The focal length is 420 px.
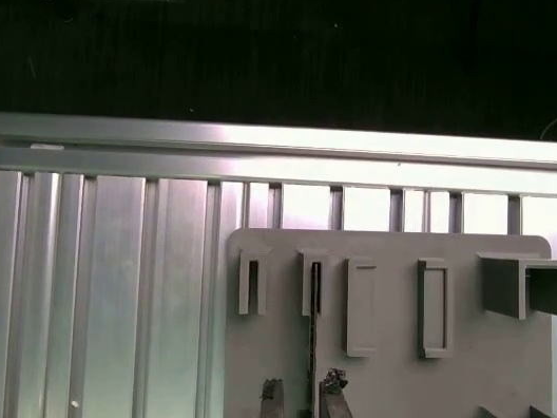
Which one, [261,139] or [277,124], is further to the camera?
[277,124]

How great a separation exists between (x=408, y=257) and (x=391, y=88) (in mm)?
975

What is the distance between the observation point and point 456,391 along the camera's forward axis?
0.258 m

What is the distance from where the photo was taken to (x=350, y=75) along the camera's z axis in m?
1.142

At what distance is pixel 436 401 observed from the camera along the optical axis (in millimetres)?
257

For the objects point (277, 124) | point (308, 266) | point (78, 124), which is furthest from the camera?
point (277, 124)

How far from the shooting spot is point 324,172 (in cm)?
27.3

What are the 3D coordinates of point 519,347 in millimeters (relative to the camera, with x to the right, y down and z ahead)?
(153, 88, 263)

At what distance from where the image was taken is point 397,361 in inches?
10.16

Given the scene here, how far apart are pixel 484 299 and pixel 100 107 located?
1.092 metres

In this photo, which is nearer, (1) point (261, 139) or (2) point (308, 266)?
(2) point (308, 266)

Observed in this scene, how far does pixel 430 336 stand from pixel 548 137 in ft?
3.769

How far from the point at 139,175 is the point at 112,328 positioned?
98 mm

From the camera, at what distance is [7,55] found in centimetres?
111.6

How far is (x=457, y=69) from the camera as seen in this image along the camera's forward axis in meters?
1.158

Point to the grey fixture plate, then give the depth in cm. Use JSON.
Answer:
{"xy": [392, 405], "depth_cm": 25.6}

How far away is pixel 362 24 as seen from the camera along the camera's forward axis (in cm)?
115.9

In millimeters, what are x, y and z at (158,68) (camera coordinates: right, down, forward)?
(-321, -378, 1126)
